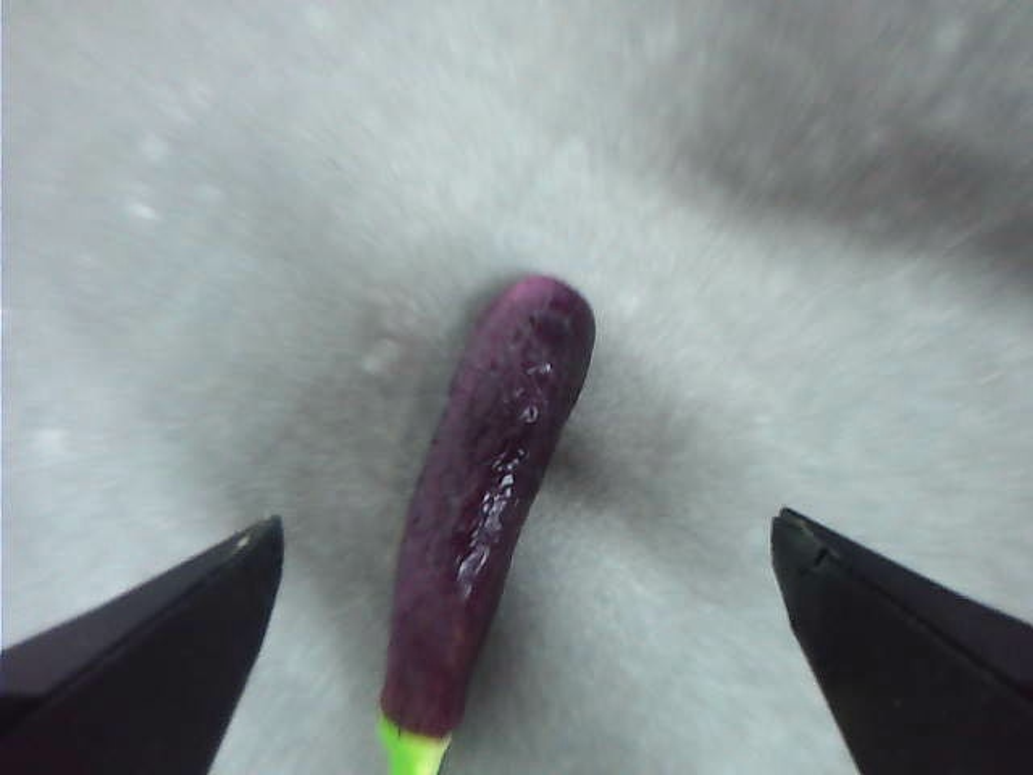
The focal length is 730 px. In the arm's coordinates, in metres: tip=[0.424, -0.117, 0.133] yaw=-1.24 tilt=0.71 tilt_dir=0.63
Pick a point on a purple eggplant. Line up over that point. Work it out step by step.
Purple eggplant: pixel (522, 370)
Where the gripper would land: (619, 576)
Offset right in the picture ≈ -0.022 m
Offset up in the picture ≈ 0.062 m
Picture right, in the arm's axes = (cos(yaw), sin(yaw)) = (cos(-1.24), sin(-1.24)) = (0.325, -0.946)
Picture up, in the arm's axes = (-sin(yaw), cos(yaw)) = (0.946, 0.325)
Move = offset right * picture right + offset up * picture up = -0.022 * (0.325, -0.946) + 0.062 * (0.946, 0.325) = (0.052, 0.041) m
Goal = tip + move = (0.424, -0.117) + (0.052, 0.041) = (0.476, -0.076) m
Distance to move = sqrt(0.052^2 + 0.041^2) = 0.066 m
Already lined up (within 0.02 m)? 0.066 >= 0.02, so no
